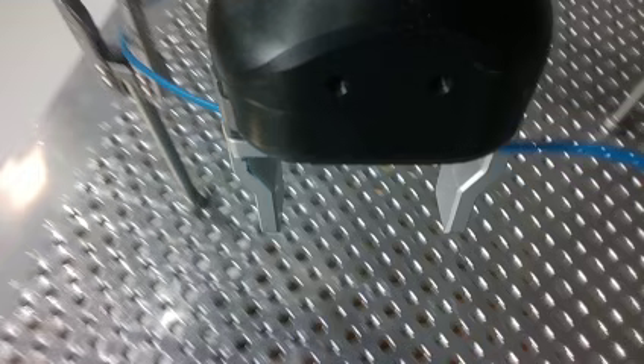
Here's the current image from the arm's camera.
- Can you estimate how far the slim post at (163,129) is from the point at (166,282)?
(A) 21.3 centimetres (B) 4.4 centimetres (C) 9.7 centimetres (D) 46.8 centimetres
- (C) 9.7 centimetres
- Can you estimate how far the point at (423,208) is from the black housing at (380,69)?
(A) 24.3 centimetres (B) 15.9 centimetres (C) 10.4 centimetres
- (A) 24.3 centimetres
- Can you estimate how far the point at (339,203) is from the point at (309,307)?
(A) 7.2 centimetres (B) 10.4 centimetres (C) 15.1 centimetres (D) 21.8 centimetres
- (A) 7.2 centimetres
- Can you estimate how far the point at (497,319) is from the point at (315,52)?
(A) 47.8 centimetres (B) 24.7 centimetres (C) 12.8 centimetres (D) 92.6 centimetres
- (B) 24.7 centimetres
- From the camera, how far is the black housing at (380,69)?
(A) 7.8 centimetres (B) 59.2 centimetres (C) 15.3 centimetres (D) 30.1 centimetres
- (A) 7.8 centimetres
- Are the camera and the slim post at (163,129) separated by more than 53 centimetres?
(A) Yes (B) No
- (B) No
